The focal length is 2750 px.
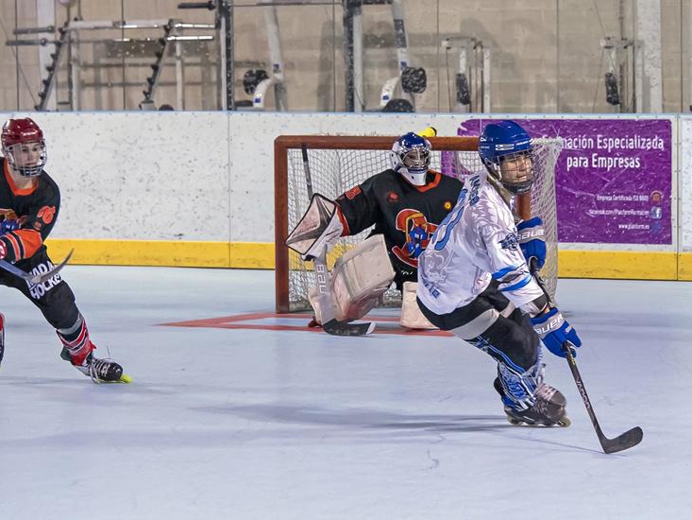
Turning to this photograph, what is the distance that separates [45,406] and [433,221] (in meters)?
4.80

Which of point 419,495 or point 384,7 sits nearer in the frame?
point 419,495

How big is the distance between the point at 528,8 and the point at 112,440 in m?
13.1

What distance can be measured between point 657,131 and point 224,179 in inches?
151

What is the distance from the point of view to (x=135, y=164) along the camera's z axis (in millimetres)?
22176

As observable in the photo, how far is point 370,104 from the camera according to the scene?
2212 centimetres

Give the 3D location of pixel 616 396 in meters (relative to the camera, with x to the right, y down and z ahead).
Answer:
(1.06, 0.53, 10.76)

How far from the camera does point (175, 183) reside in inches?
865

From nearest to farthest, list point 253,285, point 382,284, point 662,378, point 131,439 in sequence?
point 131,439, point 662,378, point 382,284, point 253,285

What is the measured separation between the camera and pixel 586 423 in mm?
9701

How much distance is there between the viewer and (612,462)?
838 cm

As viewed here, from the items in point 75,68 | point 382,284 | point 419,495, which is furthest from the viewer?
point 75,68

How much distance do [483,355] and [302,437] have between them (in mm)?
3897

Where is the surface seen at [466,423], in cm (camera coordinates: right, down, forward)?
(43, 58, 980)

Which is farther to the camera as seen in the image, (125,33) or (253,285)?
(125,33)

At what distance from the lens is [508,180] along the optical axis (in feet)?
29.5

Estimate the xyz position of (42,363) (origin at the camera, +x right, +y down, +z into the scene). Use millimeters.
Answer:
(-1424, 484, 12871)

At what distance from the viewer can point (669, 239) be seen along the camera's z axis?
19.5 meters

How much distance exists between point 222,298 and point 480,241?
30.4ft

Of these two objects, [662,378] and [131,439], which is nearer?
[131,439]

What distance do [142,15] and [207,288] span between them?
6.16 meters

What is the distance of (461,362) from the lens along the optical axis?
41.7ft

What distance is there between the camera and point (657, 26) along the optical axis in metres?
20.8
